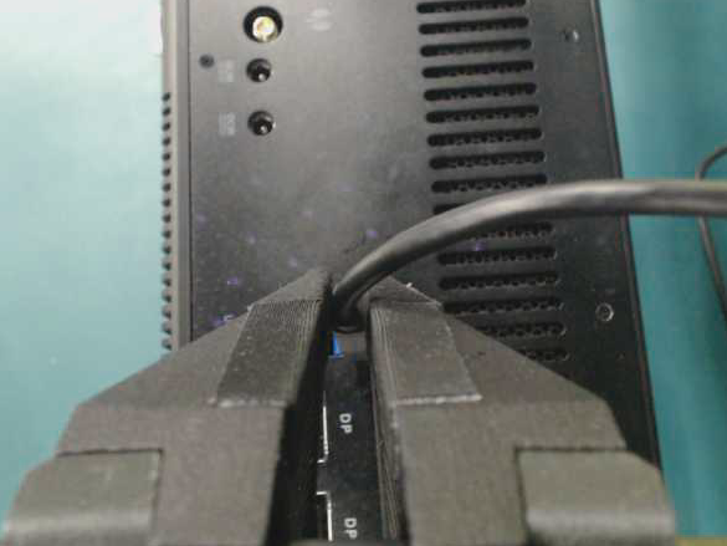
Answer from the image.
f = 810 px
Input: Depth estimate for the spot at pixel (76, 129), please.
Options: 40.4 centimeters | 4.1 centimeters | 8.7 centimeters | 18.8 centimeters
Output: 40.4 centimeters
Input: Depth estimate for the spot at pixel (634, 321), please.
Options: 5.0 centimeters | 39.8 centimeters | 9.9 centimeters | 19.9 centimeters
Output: 19.9 centimeters
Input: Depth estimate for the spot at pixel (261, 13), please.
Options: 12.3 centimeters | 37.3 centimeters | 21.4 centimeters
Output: 21.4 centimeters
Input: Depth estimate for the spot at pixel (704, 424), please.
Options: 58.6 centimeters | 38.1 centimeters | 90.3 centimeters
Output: 38.1 centimeters
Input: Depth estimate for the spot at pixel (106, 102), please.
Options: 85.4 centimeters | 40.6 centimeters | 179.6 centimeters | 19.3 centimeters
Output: 40.6 centimeters
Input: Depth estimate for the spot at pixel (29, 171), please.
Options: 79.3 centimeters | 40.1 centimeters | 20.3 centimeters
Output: 40.1 centimeters
